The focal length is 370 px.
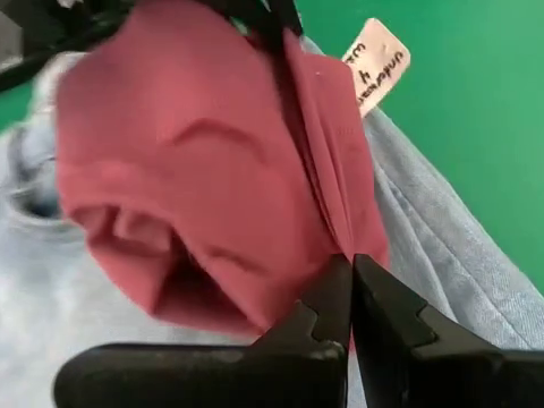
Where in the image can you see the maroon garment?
(211,170)

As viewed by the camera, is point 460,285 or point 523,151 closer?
point 460,285

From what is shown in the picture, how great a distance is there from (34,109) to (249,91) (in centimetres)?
18.0

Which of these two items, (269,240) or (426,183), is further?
(426,183)

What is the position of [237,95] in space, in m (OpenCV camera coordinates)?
(-0.012, -0.038, 0.132)

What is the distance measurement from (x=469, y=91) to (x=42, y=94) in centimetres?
27.4

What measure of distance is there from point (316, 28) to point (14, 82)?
0.895 feet

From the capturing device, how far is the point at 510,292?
141 millimetres

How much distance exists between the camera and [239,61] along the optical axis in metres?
0.138

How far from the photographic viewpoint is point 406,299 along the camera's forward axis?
72mm

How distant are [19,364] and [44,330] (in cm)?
1.9

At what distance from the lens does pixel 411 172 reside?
0.577 feet

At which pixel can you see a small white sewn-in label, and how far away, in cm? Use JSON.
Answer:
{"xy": [375, 62], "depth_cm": 18.9}

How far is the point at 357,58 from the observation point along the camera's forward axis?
7.65 inches

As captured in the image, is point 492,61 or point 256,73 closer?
point 256,73

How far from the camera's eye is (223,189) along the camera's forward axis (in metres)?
0.123

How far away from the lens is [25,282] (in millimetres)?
181

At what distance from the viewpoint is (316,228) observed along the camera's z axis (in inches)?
4.80

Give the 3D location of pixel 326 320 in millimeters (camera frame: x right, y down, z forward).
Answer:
(10, 21, 65)
